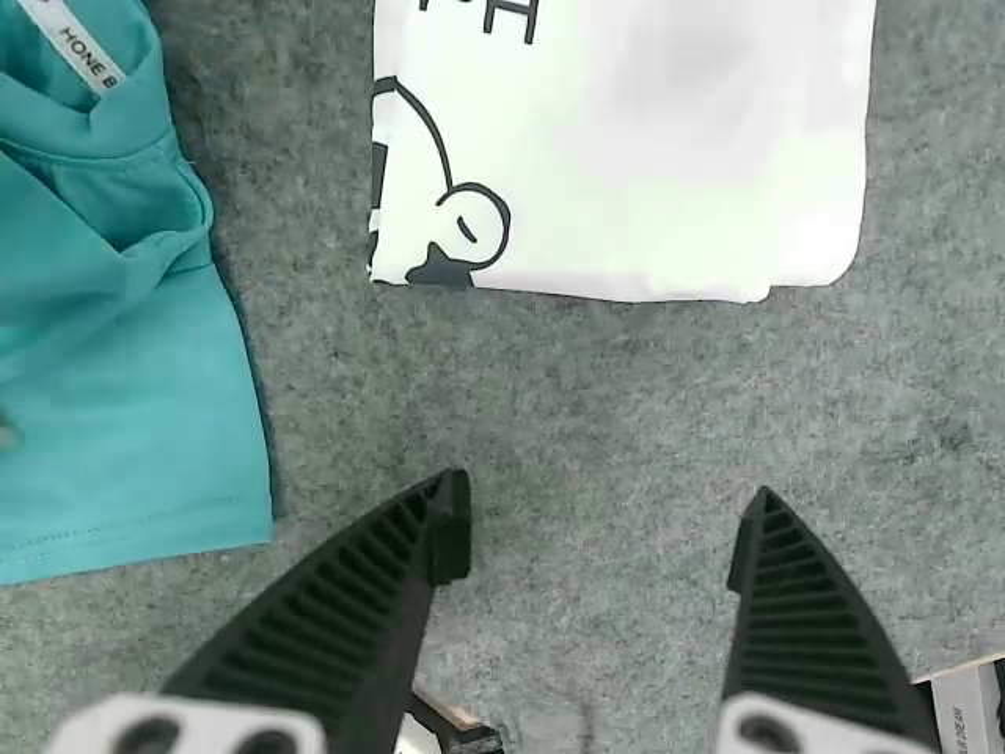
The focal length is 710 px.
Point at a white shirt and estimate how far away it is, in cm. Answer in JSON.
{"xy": [660, 143], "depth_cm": 22.7}
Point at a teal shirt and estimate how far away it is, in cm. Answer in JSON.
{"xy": [109, 362], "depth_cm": 24.3}
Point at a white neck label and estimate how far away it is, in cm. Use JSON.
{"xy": [85, 49], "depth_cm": 20.4}
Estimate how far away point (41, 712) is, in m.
0.27
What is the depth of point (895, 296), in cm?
26.5
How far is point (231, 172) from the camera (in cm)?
23.5
